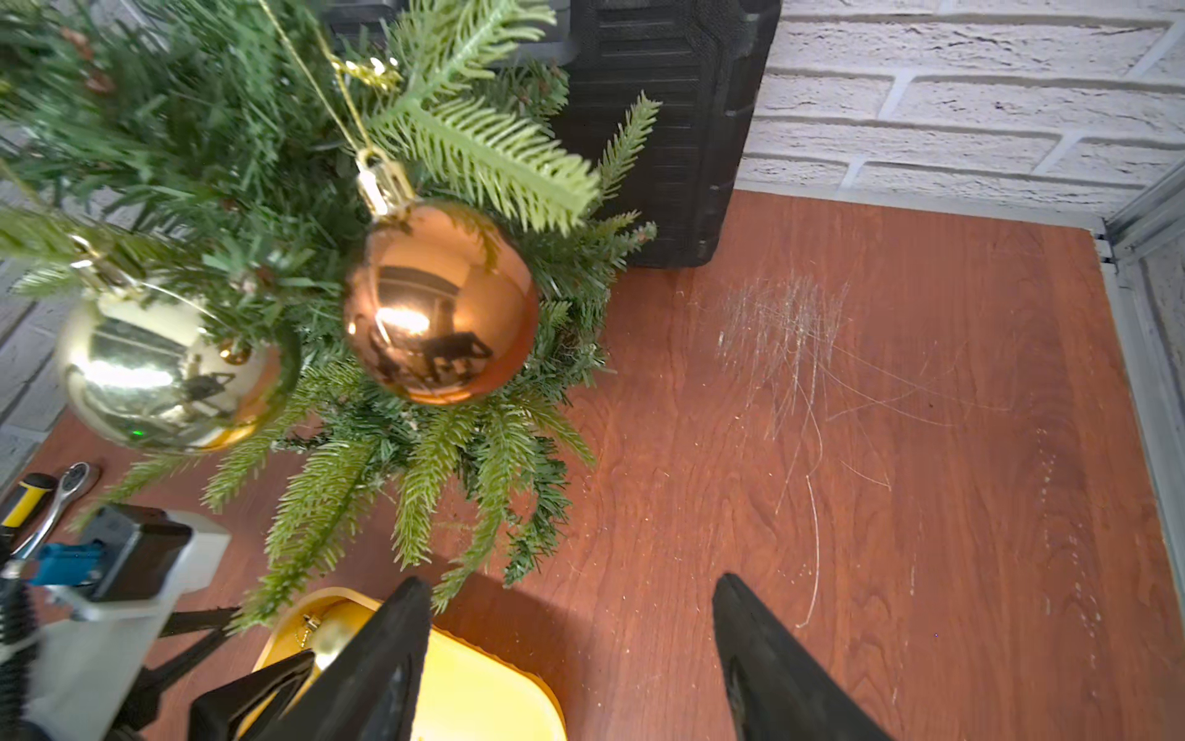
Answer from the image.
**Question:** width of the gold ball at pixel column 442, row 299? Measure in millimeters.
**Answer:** My estimate is 43 millimeters.

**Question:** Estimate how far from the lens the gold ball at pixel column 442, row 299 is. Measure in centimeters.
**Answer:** Somewhere near 9.2 centimeters.

